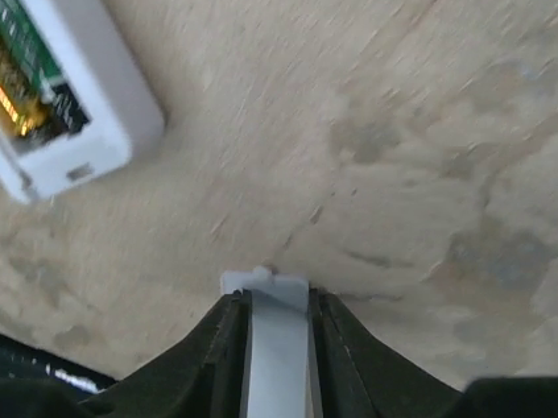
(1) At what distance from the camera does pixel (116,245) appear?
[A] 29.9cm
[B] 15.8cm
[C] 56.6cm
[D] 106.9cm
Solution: [B] 15.8cm
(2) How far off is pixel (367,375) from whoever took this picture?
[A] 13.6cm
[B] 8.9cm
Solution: [B] 8.9cm
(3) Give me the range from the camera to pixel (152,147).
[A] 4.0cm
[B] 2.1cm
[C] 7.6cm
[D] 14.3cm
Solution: [D] 14.3cm
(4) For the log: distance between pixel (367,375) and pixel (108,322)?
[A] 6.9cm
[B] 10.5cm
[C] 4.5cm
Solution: [B] 10.5cm
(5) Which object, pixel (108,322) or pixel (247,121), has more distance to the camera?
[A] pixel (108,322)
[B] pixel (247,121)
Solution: [A] pixel (108,322)
